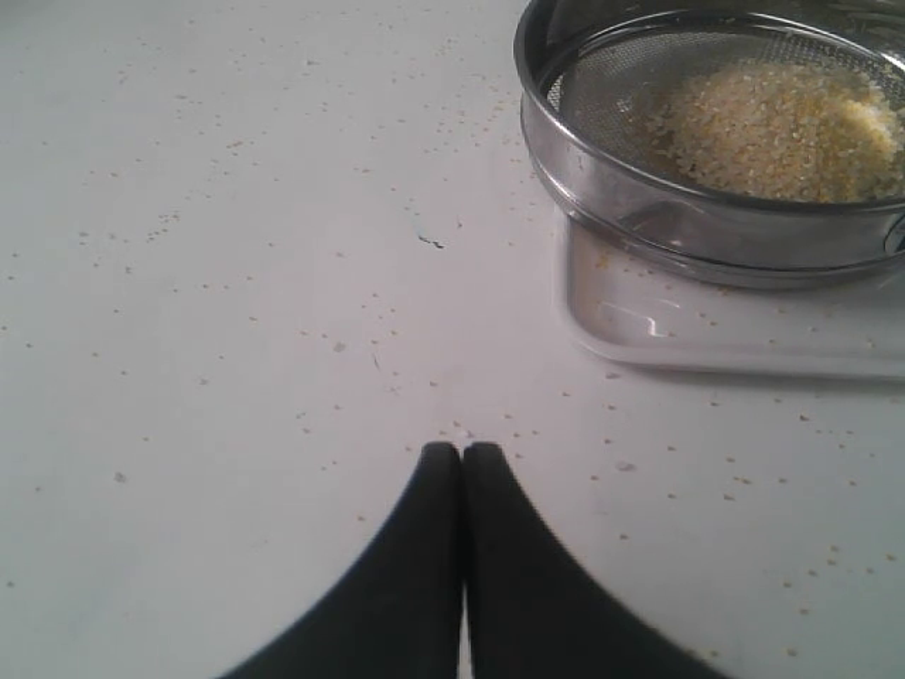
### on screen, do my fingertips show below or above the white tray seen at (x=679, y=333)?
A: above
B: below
B

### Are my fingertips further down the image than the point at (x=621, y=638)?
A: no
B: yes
A

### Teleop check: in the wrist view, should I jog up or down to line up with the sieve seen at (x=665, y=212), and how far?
15 mm up.

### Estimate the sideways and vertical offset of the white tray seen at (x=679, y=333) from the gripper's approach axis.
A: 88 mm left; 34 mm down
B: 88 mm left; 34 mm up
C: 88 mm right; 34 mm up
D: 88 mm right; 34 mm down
D

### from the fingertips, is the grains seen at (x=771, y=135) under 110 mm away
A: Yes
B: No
B

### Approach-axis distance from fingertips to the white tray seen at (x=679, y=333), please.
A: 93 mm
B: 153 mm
B

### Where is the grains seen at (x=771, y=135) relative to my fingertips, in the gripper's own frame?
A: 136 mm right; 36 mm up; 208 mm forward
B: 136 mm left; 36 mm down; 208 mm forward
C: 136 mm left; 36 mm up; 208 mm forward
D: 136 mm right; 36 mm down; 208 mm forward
A

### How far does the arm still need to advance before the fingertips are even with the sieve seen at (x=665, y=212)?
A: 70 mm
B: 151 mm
B

